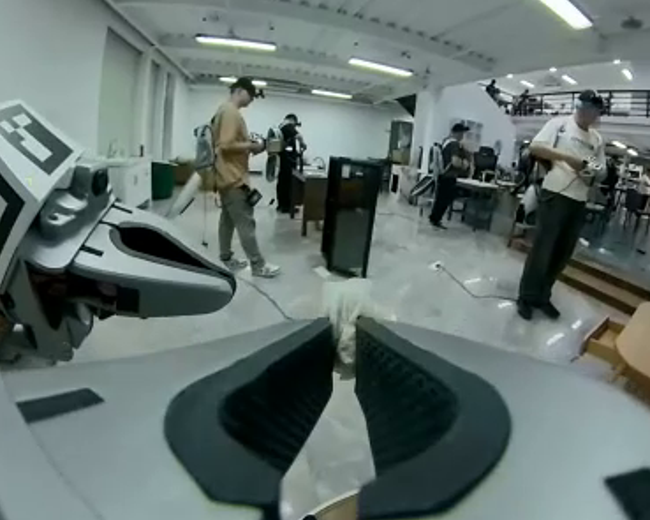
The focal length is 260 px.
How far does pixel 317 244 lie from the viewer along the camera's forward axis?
124.19 inches

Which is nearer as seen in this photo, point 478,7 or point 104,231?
point 104,231

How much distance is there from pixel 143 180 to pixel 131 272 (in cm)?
420.6

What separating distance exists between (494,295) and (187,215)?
3862mm

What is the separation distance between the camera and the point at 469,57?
292.0 cm

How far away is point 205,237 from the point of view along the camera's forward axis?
3026mm

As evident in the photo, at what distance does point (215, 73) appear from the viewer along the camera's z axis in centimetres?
421.7

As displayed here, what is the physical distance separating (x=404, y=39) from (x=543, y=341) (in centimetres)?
376.3

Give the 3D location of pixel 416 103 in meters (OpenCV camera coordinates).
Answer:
(1.797, -2.988, 4.366)

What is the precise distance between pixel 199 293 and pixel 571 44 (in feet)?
14.35

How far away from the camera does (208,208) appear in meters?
4.04

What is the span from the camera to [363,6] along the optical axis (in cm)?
213.2

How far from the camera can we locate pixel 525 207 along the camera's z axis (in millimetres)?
1778

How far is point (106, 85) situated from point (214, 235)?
2.69 m

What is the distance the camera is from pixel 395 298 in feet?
7.22

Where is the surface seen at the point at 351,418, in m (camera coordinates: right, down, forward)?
(0.114, 0.758, 1.239)

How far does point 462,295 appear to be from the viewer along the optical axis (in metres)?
2.28

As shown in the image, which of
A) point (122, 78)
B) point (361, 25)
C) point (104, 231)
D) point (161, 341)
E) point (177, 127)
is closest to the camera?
point (104, 231)

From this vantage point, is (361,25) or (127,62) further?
(127,62)

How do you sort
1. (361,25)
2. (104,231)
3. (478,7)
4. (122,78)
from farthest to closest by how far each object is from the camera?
(122,78) > (361,25) > (478,7) > (104,231)

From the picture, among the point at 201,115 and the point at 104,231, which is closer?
the point at 104,231

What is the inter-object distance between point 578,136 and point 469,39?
8.075ft

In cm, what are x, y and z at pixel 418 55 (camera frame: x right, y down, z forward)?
(152.0, -324.4, 330.2)
